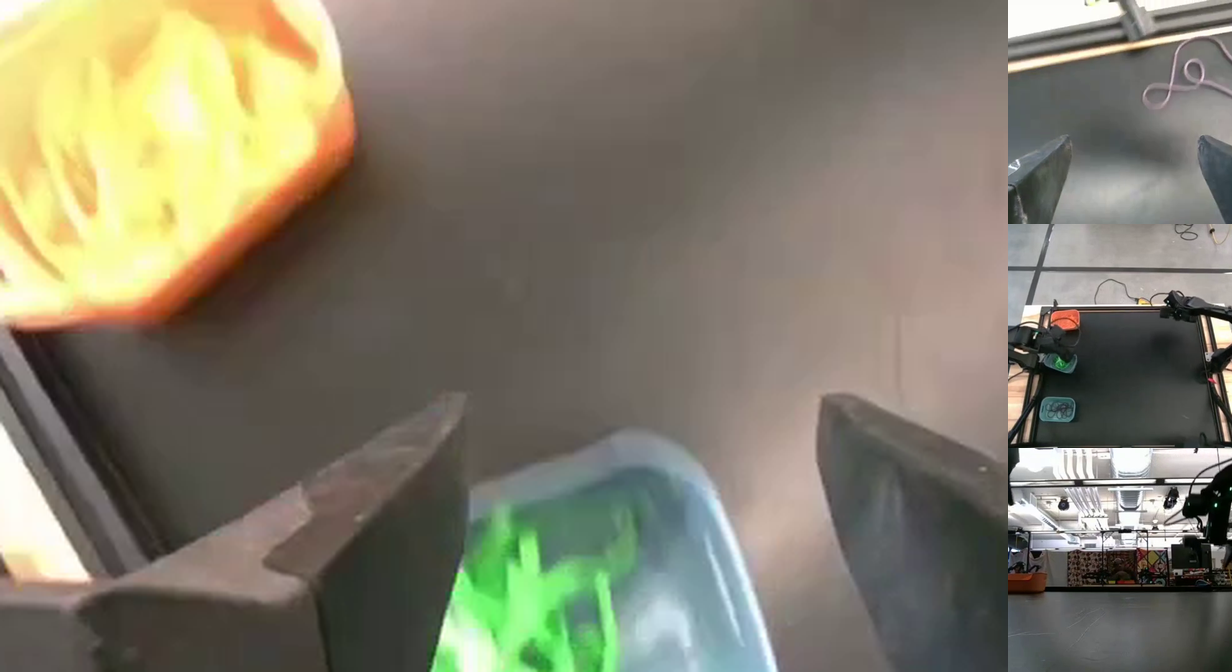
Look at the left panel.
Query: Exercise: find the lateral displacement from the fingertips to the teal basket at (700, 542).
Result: right: 3.1cm
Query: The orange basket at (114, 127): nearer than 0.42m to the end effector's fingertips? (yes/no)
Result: yes
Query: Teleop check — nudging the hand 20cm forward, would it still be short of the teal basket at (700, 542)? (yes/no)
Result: no
